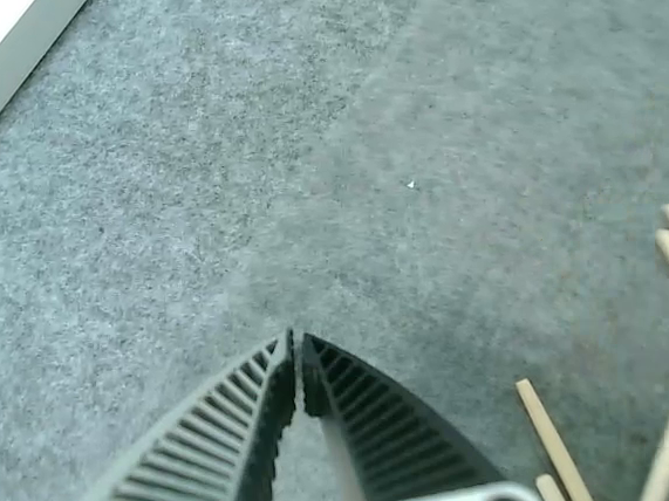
how far apart the point at (448,46) and the point at (548,485)
In cm, please. Format: JSON Answer: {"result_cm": 16.3}
From where this photo was taken, how far away is the point at (216,187) in cm? Format: JSON Answer: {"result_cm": 20.4}
Given the point at (132,350) and the point at (162,45), return the one farther from the camera. Format: JSON Answer: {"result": "point at (162,45)"}
what is the distance from camera to the point at (448,46) minus the distance to the point at (548,485)
In cm, please. Format: JSON Answer: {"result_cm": 5.7}
which is nearer, the point at (605,399) or the point at (181,171)
Format: JSON Answer: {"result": "point at (605,399)"}
How long would a straight line from the point at (181,171) to the point at (132,350) be in cm? Format: JSON Answer: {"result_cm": 7.1}
